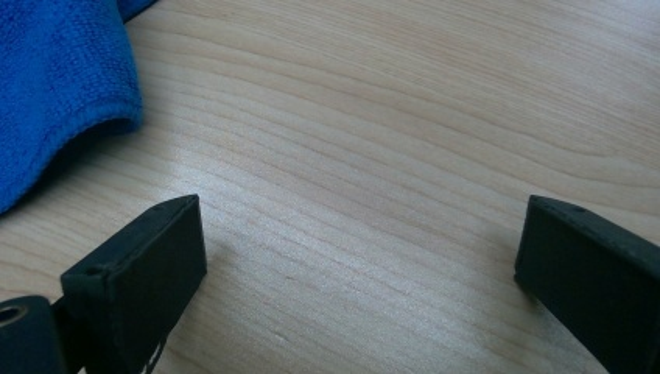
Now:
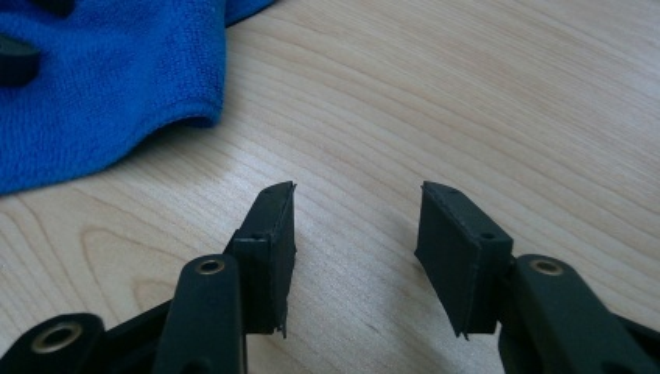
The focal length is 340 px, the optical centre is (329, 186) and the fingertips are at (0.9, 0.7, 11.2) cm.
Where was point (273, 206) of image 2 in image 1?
[148, 228]
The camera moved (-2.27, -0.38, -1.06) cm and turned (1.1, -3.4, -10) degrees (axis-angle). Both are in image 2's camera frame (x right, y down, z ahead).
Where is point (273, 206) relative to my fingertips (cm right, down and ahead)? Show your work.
Same point in image 1: (148, 228)
Lens distortion: small
Without the rotation = (148, 228) rotated by (-1.1, 3.4, 10) degrees = (168, 204)
Parallax in x = 168 - 273 = -105 px
Pixels from centre = 168 - 329 = -161 px
Depth = (focal length × move right - pixels from centre × move ahead) / parallax = (340 × (-2.27) - (-161) × (-1.06)) / (-105) = (-771.8 - 170.66) / (-105) = -942.46 / (-105) = 9.0 cm
Right of the camera = (x - centre x) × depth / focal length = (273 - 329) × 9.0 / 340 = -1.5 cm
Down from the camera = (y - centre y) × depth / focal length = (206 - 186) × 9.0 / 340 = 0.5 cm
Offset = (right, down, depth) - fingertips = (-1.5, 0.5, 9.0) - (0.9, 0.7, 11.2) = (-2.4, -0.2, -2.2) cm
Between the fingers? maybe
